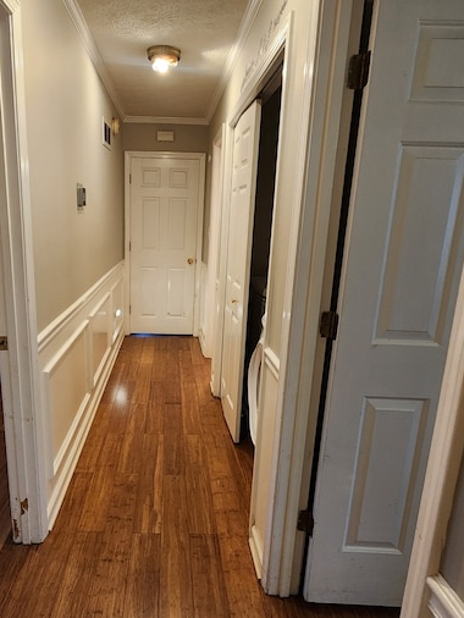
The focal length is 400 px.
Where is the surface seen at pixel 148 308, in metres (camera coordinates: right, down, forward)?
(-1.08, 0.00, 4.91)

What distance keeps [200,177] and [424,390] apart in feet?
12.5

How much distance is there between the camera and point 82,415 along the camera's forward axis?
241 centimetres

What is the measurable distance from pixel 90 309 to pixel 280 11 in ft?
6.51

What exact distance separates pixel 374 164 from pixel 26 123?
4.01 feet

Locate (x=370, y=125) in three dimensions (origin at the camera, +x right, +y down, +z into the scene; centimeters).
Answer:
(38, -53, 125)

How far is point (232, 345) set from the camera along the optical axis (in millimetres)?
2726

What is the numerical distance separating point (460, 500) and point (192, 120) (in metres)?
4.60

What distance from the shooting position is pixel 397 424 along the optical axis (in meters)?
1.44

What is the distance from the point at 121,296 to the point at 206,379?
5.10 feet

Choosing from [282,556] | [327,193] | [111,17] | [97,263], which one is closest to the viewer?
[327,193]

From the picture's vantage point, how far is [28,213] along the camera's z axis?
1430 mm

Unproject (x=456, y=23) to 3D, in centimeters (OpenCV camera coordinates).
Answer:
(60, -78, 125)

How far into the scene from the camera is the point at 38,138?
5.21ft

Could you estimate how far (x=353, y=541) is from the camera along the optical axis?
151 centimetres

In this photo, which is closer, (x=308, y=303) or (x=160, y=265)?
(x=308, y=303)

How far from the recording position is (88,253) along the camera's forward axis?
2.65 m

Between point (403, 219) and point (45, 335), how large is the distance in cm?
142

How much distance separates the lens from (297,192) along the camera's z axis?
136cm

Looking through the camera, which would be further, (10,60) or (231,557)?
(231,557)

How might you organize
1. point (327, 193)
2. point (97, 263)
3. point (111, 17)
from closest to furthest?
point (327, 193)
point (111, 17)
point (97, 263)

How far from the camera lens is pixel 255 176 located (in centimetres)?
229

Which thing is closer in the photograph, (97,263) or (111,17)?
(111,17)
